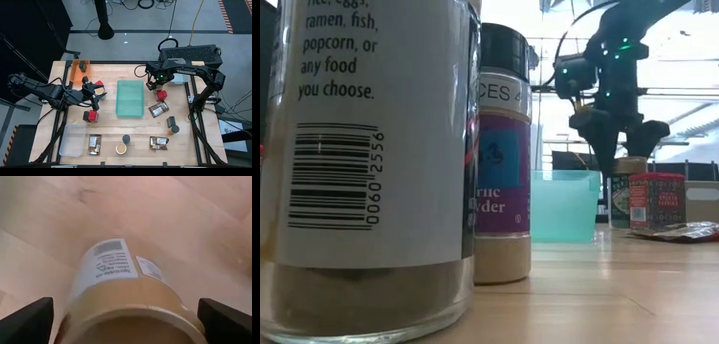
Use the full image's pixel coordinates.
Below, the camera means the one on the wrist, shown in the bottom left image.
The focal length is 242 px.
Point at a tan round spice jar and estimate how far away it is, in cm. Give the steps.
Position in the image: (126, 330)
Opposite edges: (64, 317), (195, 317)
Apparent span = 195 - 64 = 131 px
Actual span ≈ 4.7 cm
Depth = focal length · actual span / apparent span = 242 · 4.7 / 131 = 8.7 cm
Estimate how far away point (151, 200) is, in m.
0.171
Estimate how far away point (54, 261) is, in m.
0.186
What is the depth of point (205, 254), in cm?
18.2
